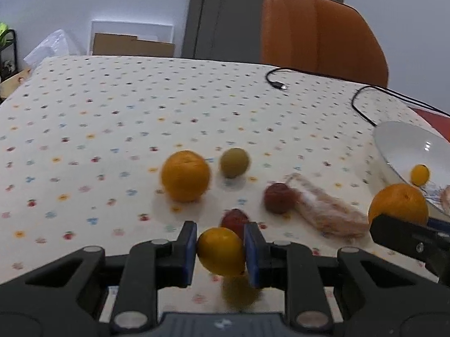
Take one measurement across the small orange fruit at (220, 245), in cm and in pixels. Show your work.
Actual size ≈ 2.1 cm
Edge pixels: (220, 227), (220, 275)
Size in pixels = 275 - 227 = 48 px
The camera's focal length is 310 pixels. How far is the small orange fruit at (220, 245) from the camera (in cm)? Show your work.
Depth = focal length × actual size / size in pixels = 310 × 2.1 / 48 = 13.6 cm
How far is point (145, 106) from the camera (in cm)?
35.5
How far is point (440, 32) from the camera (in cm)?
93.8
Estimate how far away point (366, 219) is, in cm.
23.5
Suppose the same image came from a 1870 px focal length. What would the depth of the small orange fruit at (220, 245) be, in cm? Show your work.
Depth = focal length × actual size / size in pixels = 1870 × 2.1 / 48 = 81.8 cm
